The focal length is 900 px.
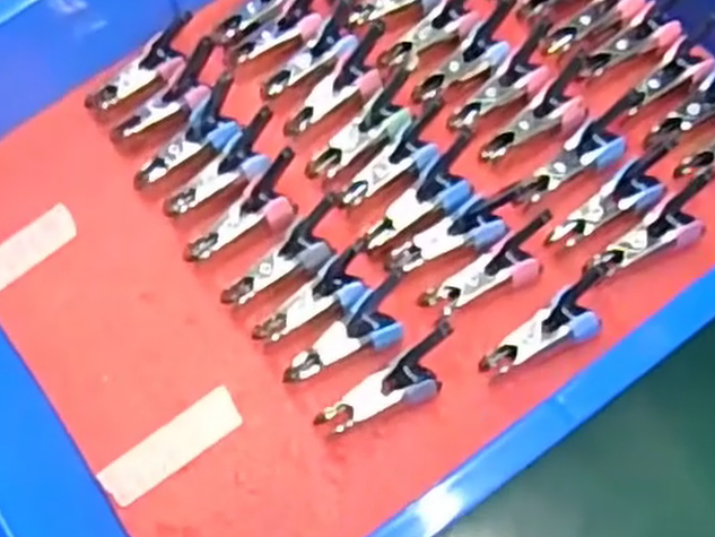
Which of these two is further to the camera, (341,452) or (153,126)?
(153,126)

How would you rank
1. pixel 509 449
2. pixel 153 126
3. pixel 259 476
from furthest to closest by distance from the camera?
pixel 153 126
pixel 259 476
pixel 509 449

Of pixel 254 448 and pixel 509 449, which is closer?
pixel 509 449

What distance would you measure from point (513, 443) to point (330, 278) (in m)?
0.115

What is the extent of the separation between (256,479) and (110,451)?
6.5 centimetres

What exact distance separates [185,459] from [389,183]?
6.01 inches

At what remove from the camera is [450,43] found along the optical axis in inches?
17.45

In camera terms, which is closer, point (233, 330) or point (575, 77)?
point (233, 330)

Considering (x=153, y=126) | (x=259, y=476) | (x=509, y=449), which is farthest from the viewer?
(x=153, y=126)

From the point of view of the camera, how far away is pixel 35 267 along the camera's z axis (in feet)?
1.366

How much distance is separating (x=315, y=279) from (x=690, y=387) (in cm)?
17.3

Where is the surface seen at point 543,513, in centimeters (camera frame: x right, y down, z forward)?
(7.8, 10.4, 38.9)

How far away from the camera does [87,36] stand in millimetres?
442

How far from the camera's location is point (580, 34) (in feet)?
1.474

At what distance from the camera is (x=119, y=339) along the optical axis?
0.402 m

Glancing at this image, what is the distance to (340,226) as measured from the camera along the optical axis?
0.411 metres

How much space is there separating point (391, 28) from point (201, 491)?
23.6cm

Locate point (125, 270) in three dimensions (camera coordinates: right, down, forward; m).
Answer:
(-0.109, 0.001, 0.414)

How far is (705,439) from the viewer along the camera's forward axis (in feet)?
1.332

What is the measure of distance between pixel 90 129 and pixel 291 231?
0.118 meters

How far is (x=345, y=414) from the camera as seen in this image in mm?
381

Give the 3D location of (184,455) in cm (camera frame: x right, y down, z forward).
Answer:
(-7.5, 8.0, 38.1)

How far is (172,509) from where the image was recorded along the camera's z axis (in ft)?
1.218
